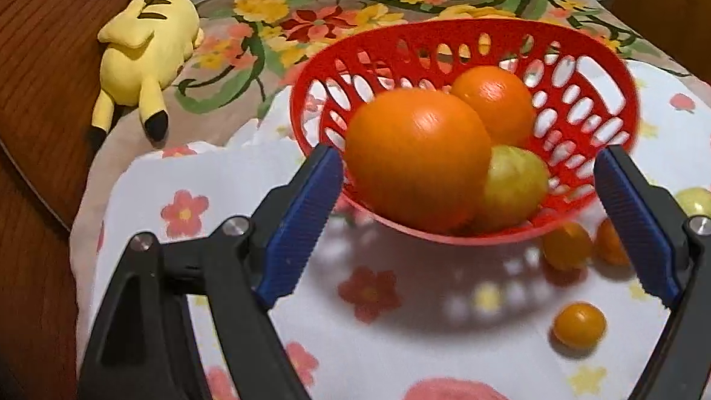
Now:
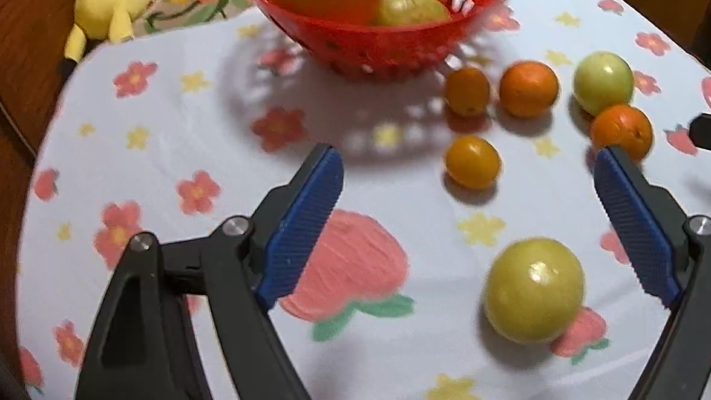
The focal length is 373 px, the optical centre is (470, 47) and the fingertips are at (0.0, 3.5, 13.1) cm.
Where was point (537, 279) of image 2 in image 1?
out of view
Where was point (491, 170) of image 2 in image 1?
[597, 332]
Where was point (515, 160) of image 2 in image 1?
[613, 308]
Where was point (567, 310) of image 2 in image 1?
out of view
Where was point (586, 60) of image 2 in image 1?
[679, 199]
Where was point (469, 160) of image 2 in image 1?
[577, 326]
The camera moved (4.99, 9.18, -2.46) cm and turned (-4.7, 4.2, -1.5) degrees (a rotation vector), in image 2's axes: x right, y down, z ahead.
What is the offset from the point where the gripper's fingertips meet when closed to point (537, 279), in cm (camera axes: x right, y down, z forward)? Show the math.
Match in image 1: out of view, so can't triangulate
Depth ≈ 13.9 cm
Right of the camera ≈ 2.9 cm
Down from the camera ≈ 10.2 cm
From the fingertips = (right, down, depth) − fingertips = (2.9, 10.2, 13.9) − (0.0, 3.5, 13.1) = (2.9, 6.7, 0.8) cm
Between the fingers? no
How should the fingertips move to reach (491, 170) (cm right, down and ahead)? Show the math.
Match in image 1: (597, 332)
Lens distortion: too large to triangulate
Depth ≈ 21.4 cm
Right of the camera ≈ 1.3 cm
Down from the camera ≈ 7.3 cm
From the fingertips = (right, down, depth) − fingertips = (1.3, 7.3, 21.4) − (0.0, 3.5, 13.1) = (1.3, 3.8, 8.3) cm
Between the fingers? no
